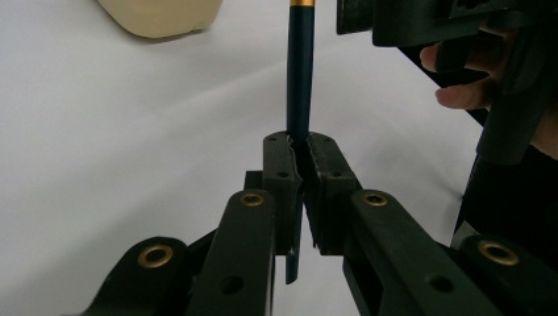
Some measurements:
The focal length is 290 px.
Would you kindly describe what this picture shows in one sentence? A black gripper holds a slim dark blue stick with a gold band over a white surface, with part of a beige object at the top left and a person's hand beside black equipment at the right.
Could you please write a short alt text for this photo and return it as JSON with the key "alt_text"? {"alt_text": "A black gripper holding a slim dark blue stick with a gold band above a white surface"}
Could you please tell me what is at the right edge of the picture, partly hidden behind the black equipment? It is a person's hand.
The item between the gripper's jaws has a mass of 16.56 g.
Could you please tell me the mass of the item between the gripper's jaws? Its mass is 16.56 g.
Compute the norm of the vector from point (x=511, y=105) to the point at (x=161, y=16). Give it in millimeters. 229
